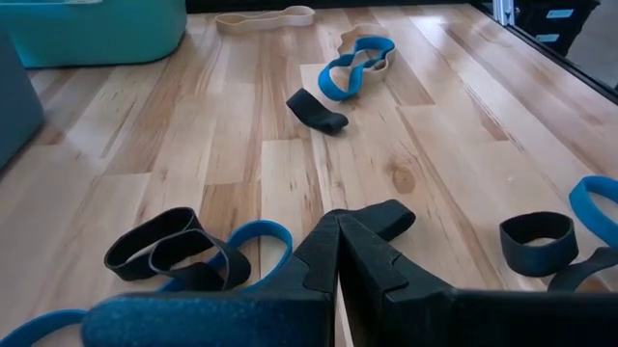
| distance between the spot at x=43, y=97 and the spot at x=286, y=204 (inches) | 11.8 |
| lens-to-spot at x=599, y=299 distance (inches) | 1.4 |
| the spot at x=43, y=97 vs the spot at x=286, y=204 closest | spot at x=286, y=204 |
